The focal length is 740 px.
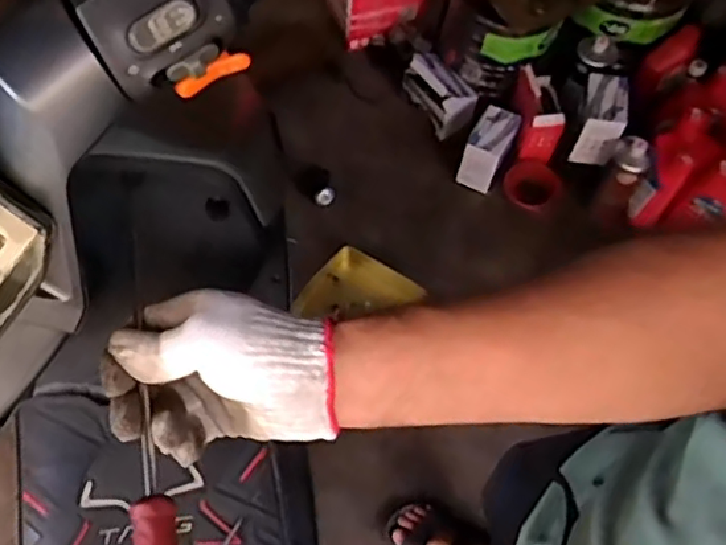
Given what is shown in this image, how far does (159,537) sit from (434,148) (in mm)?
1727

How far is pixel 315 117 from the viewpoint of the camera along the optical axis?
1.860m

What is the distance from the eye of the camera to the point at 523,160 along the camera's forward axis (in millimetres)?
1816

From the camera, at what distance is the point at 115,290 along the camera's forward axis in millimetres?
458

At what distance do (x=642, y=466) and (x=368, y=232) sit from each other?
1.301m

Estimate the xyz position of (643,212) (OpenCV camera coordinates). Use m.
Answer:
(0.619, -0.134, 1.766)

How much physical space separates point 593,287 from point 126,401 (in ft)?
0.808

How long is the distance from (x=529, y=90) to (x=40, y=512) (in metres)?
1.350

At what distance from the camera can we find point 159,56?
0.985ft

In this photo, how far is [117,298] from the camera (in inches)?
18.07

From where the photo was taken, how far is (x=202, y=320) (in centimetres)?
36.9

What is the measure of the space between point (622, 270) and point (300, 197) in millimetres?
1386

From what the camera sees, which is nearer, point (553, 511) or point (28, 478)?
point (553, 511)

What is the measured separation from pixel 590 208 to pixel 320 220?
633mm

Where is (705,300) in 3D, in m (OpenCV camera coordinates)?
(0.162, 0.014, 0.381)

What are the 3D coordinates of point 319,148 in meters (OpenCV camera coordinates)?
(-0.112, -0.305, 1.831)

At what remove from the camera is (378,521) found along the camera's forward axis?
4.606 ft

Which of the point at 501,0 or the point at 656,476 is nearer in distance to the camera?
the point at 656,476

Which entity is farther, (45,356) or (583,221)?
(583,221)

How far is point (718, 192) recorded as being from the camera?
1.669m

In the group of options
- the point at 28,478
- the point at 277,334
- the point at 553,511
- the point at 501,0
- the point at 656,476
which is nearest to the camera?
the point at 277,334

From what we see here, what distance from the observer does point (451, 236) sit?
1.789 metres

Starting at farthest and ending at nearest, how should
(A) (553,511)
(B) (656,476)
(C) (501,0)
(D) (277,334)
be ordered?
(C) (501,0), (A) (553,511), (B) (656,476), (D) (277,334)
